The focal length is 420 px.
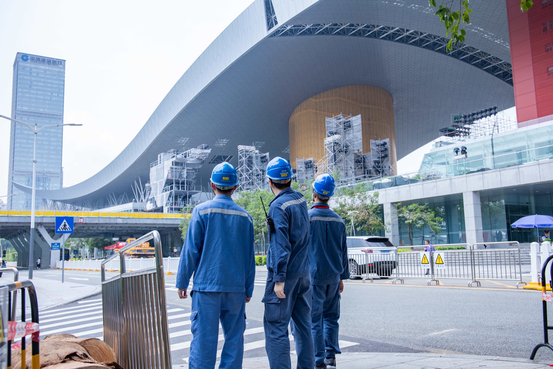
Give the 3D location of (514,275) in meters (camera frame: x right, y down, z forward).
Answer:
(8.58, 3.26, 15.22)

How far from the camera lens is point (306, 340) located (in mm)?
4008

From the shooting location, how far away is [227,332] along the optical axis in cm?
370

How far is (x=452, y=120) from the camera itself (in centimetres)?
5759

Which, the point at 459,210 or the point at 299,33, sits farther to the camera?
the point at 299,33

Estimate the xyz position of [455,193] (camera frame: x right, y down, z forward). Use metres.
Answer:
(12.44, 0.62, 29.31)

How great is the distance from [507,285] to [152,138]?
2145 inches

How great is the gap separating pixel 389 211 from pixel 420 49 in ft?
79.7

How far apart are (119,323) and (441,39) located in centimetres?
4996

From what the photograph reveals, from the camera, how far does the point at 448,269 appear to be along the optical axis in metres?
14.5

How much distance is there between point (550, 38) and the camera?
96.7 feet

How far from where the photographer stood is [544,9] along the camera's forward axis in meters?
29.5

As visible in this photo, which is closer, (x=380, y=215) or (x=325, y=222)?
(x=325, y=222)

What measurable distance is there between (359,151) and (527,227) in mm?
25777

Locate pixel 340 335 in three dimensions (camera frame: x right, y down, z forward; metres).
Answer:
(1.00, 2.34, 6.54)

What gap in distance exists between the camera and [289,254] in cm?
388

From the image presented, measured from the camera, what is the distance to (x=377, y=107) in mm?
58438

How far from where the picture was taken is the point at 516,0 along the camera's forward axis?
32.3 m

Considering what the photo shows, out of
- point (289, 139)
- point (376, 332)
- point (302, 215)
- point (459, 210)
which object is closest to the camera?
point (302, 215)

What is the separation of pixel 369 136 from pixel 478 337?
2081 inches

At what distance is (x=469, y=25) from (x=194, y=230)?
45618 millimetres

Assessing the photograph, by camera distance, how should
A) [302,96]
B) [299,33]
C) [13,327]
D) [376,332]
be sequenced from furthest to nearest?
[302,96]
[299,33]
[376,332]
[13,327]
